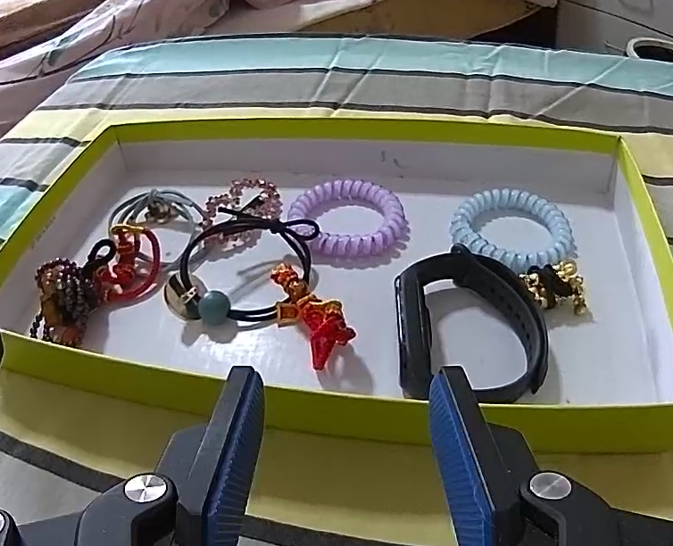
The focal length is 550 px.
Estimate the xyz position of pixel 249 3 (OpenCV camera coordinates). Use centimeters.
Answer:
(-14.4, -43.9, 81.4)

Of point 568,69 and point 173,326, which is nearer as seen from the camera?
point 173,326

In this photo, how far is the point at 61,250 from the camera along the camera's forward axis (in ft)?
0.84

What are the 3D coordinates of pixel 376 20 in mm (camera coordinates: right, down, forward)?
(71, -456, 917)

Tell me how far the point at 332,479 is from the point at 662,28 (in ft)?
4.08

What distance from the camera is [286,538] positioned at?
0.516ft

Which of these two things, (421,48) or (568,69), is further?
(421,48)

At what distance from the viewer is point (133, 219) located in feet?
0.86

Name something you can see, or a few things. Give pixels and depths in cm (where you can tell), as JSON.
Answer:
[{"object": "black wristband", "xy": [472, 326], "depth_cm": 20.6}, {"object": "shallow lime-green box", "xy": [347, 419], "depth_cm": 16.7}, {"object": "beaded bracelet", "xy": [62, 308]}, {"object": "ball", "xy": [214, 310], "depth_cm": 21.2}, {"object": "blue coil tie", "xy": [512, 227]}, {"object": "purple coil tie", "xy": [347, 219]}]

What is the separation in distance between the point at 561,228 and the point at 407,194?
0.252ft

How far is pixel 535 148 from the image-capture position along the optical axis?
0.25 metres

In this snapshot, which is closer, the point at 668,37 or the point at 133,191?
the point at 133,191

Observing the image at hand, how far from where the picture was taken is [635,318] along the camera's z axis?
0.655ft

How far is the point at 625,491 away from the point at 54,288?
230mm

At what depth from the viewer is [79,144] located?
0.34 m

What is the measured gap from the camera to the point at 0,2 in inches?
40.03

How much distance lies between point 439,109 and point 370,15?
68.1 centimetres

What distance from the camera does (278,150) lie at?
281 mm
